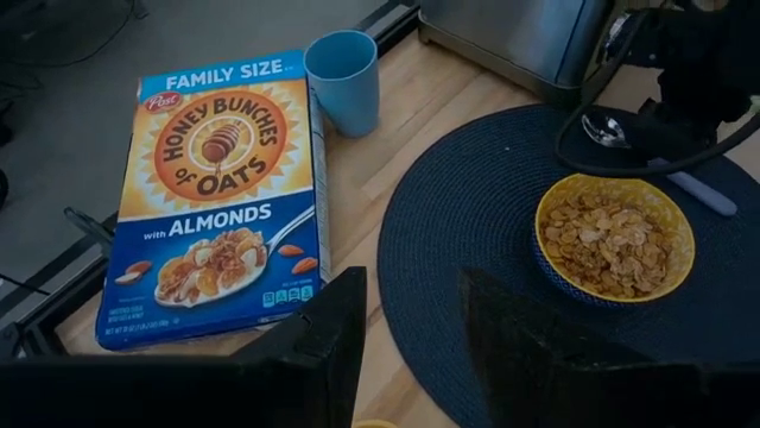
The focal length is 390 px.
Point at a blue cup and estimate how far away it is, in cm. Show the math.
Pixel: (341, 55)
Edge pixels: (339, 31), (344, 135)
Size in the image = sqrt((344 - 339)^2 + (135 - 31)^2) = 104 px
True size ≈ 11.3 cm
Depth = focal length * true size / size in the image = 390 * 11.3 / 104 = 42.4 cm
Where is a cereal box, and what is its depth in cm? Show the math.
Pixel: (220, 256)
Edge pixels: (119, 215), (324, 180)
Size in the image = sqrt((324 - 119)^2 + (215 - 180)^2) = 208 px
True size ≈ 20.8 cm
Depth = focal length * true size / size in the image = 390 * 20.8 / 208 = 39.0 cm
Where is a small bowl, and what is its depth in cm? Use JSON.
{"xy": [634, 192], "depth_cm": 33.9}
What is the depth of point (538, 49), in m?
0.427
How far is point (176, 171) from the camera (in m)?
0.403
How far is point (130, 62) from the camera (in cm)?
206.4
